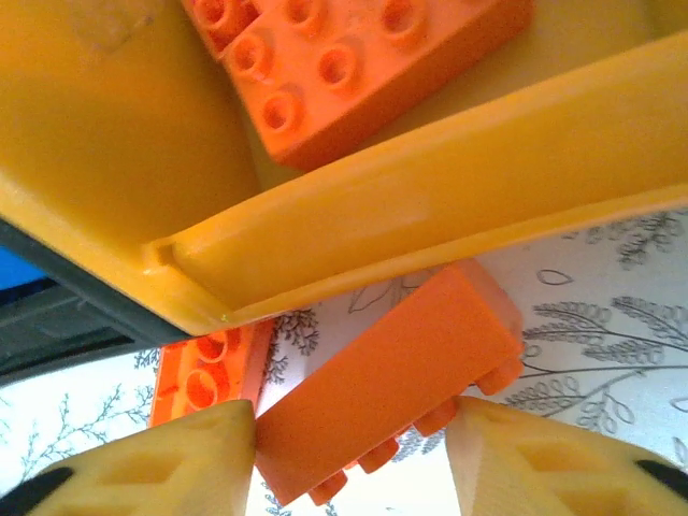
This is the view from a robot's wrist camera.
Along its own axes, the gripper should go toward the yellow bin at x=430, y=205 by one centimetre right and five centimetres up.
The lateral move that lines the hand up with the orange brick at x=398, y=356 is one centimetre right.
